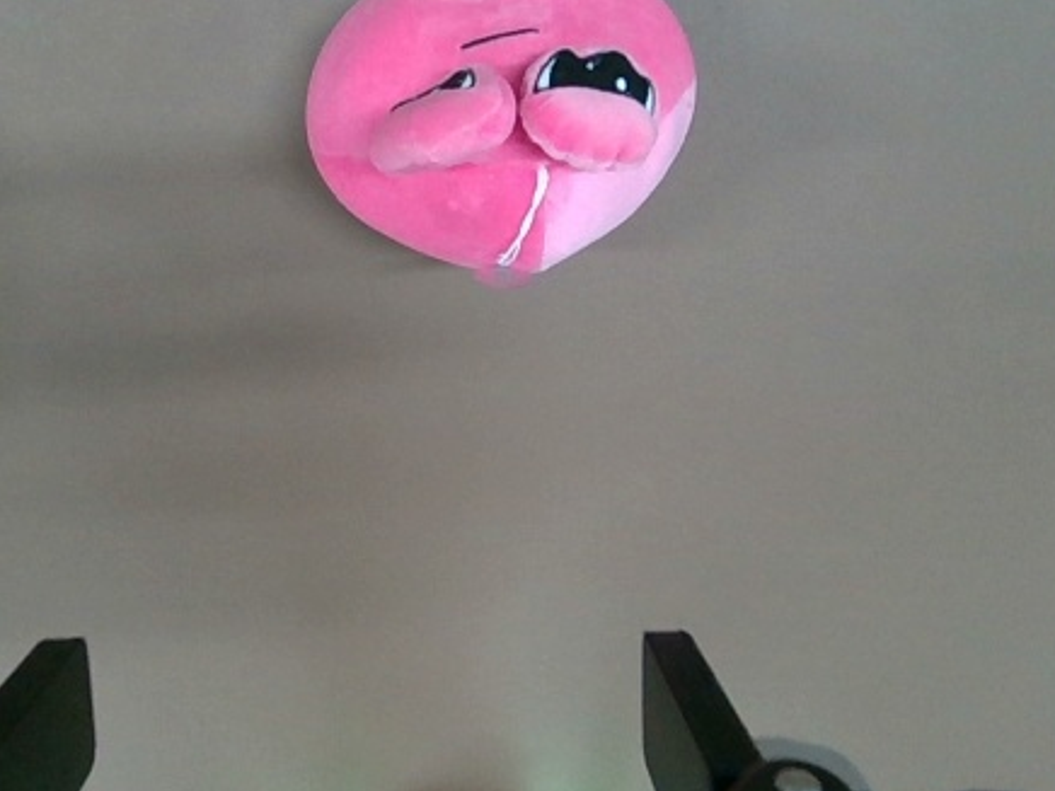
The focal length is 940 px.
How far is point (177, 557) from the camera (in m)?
0.62
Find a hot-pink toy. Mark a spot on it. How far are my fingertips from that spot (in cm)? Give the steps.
Where the fingertips would meet: at (367, 651), depth ≈ 16.4 cm
Hot-pink toy: at (502, 95), depth ≈ 35.7 cm
Forward = object depth - fingertip depth = 35.7 - 16.4 = 19.3 cm
Right of the fingertips ≈ 3.9 cm
Down from the fingertips ≈ -14.2 cm
Straight-line distance = √(forward² + right² + down²) = √(19.3² + 3.9² + (-14.2)²) = 24.3 cm
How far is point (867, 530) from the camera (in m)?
0.61
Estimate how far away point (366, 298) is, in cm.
56.7
